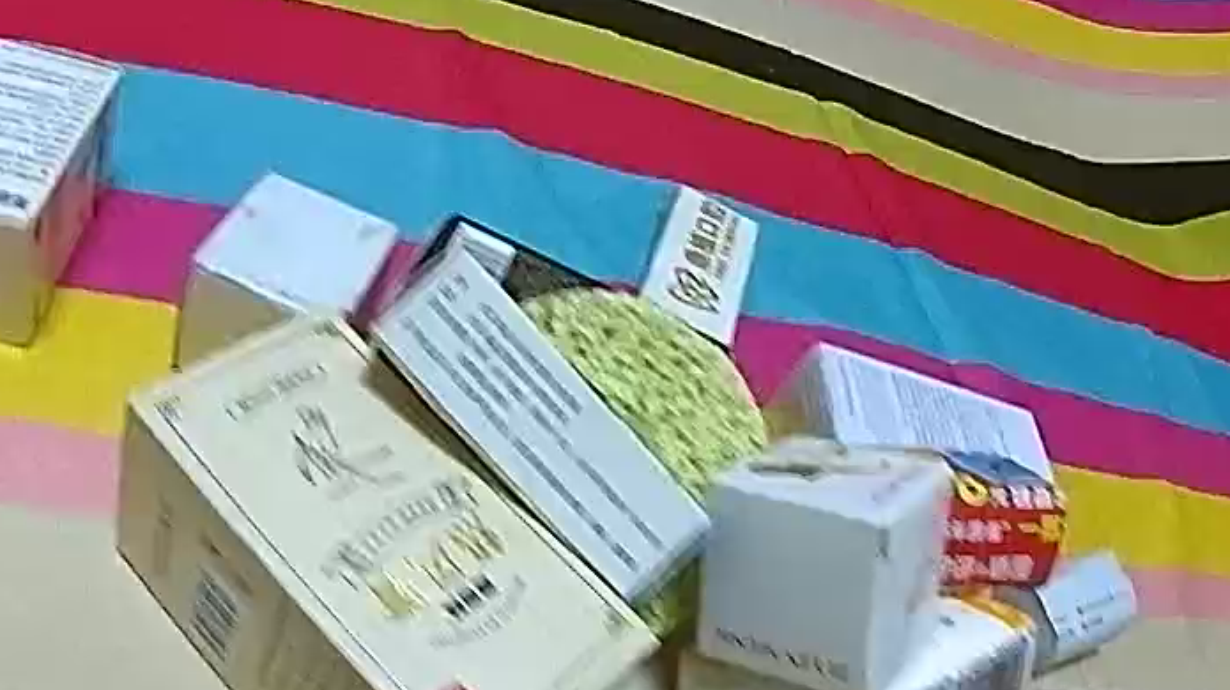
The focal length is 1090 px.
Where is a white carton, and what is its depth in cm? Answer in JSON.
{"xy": [829, 540], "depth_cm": 20.2}
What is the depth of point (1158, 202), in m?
0.61
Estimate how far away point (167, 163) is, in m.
0.28
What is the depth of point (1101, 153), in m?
0.62
